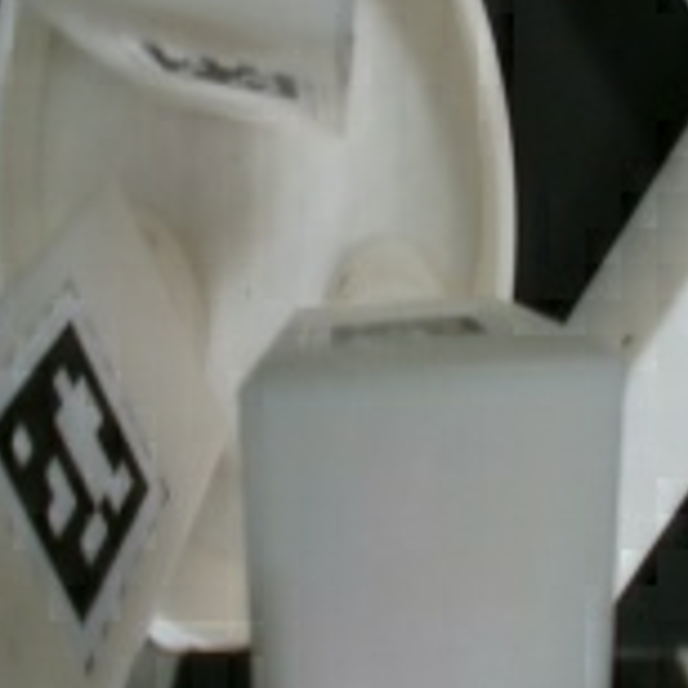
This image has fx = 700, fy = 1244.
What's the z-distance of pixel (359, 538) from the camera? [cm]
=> About 7.0 cm.
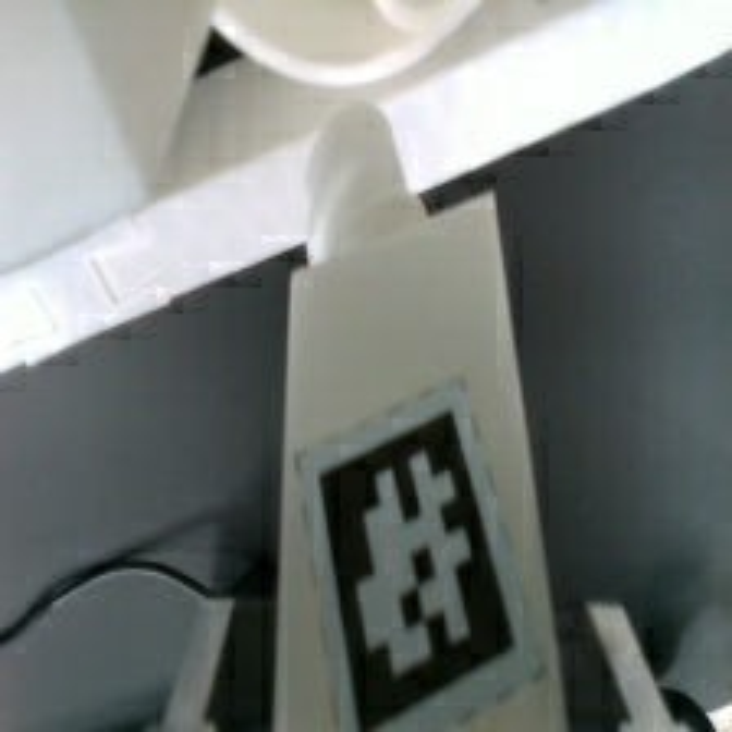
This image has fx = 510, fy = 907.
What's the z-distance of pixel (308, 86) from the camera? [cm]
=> About 14.2 cm.
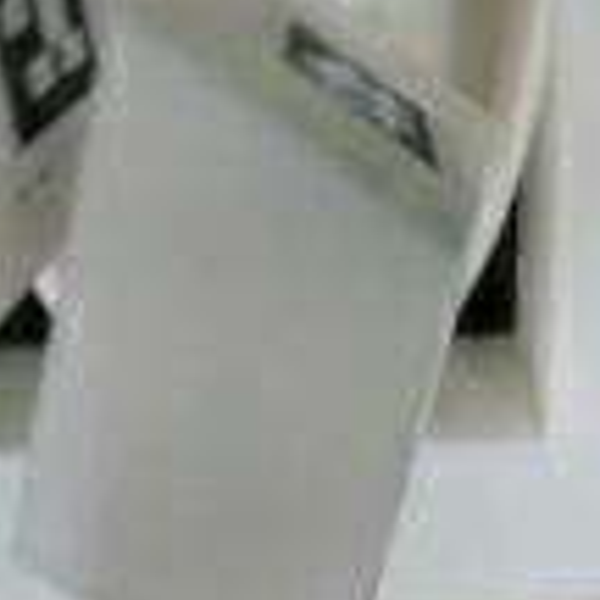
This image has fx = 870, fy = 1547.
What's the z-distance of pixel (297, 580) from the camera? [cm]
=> About 9.1 cm.
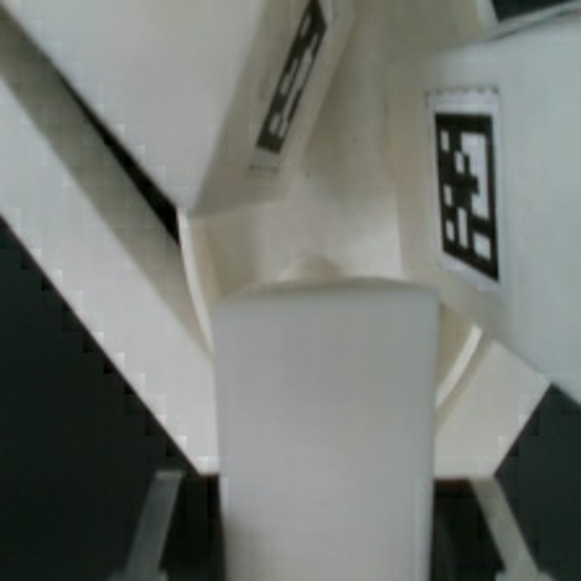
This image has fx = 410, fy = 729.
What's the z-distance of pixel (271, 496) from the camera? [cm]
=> About 7.0 cm.
